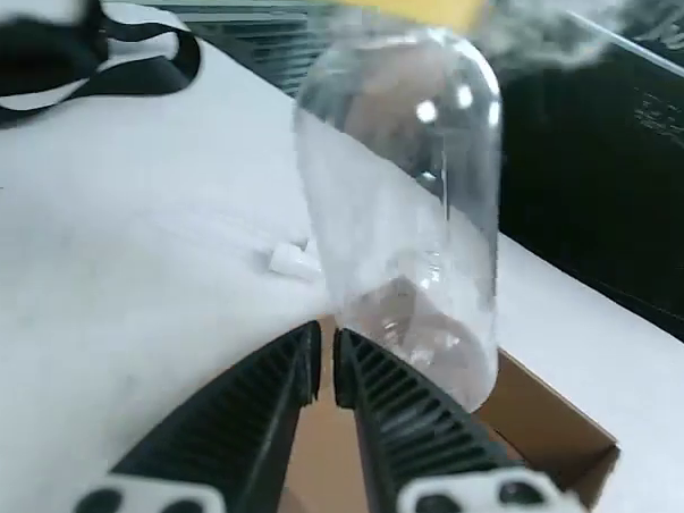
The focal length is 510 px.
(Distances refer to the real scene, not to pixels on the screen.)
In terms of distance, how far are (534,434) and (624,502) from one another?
7.2 centimetres

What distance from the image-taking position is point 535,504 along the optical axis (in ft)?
0.239

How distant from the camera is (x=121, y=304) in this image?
313 mm

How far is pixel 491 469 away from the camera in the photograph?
0.274 feet

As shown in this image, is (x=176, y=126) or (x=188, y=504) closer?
(x=188, y=504)

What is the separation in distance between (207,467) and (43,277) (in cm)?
27.7

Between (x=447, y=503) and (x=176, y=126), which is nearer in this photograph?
(x=447, y=503)

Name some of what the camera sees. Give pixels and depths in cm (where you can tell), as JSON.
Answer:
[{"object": "box", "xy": [548, 436], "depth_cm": 30.0}, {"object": "bottle", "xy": [407, 204]}]

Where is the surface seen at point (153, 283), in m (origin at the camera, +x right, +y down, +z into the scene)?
(-0.121, 0.017, 0.331)

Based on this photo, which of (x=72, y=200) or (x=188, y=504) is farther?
(x=72, y=200)

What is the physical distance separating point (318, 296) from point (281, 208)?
97 mm

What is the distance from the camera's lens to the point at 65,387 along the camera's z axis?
26.6cm

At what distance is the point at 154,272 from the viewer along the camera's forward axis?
1.105 ft

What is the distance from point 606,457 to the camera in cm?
27.8

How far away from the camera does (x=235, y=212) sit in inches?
15.85

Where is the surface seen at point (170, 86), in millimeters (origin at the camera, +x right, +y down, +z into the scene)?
(-171, -169, 517)

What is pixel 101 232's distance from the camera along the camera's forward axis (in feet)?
1.147

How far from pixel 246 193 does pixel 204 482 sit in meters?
0.360
